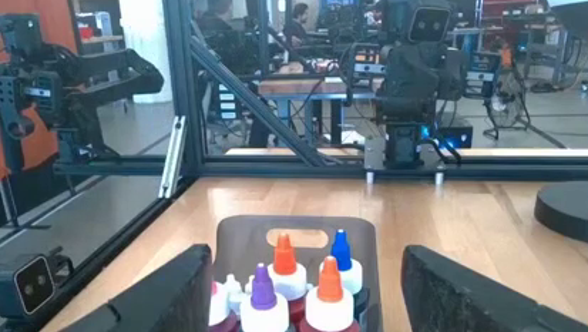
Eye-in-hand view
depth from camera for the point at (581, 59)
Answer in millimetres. Around 4341 millimetres.
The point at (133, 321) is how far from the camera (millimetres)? The camera is 67 millimetres from the point at (133, 321).
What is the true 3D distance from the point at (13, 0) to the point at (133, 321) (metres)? That's roughly 3.046 metres.
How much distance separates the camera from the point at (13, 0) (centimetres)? Around 253.3 centimetres.
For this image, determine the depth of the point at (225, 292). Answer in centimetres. It's about 26.9 centimetres away.
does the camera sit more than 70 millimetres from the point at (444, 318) yes
